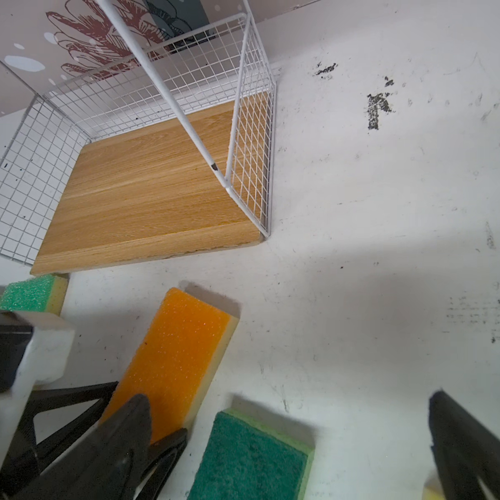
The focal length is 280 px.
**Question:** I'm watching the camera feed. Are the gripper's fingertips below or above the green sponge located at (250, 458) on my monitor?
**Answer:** above

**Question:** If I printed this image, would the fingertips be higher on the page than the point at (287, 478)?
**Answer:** yes

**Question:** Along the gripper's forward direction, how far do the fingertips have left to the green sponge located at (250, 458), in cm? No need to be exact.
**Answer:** 4 centimetres

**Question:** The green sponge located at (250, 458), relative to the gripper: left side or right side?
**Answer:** left

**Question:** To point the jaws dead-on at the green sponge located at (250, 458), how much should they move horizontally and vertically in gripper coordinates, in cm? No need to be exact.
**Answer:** 2 centimetres to the left and 11 centimetres down

